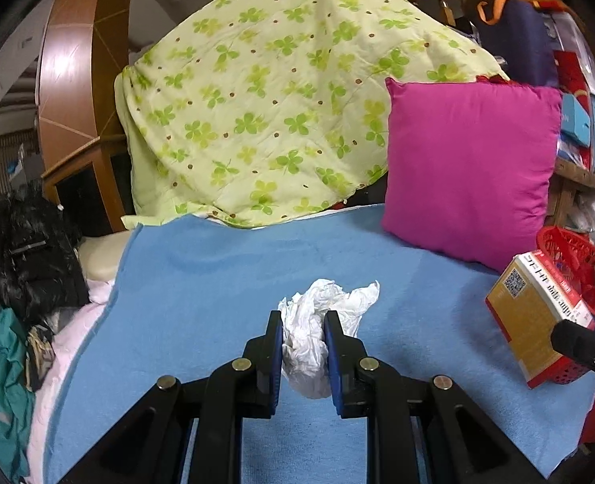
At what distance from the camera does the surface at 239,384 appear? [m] I'd estimate 0.070 m.
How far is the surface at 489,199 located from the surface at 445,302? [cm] 18.8 cm
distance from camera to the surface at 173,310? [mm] Depth: 406 mm.
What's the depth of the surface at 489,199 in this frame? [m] About 0.305 m from the camera.
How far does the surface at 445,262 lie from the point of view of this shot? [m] I'd estimate 0.410 m.
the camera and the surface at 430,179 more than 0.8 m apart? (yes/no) no
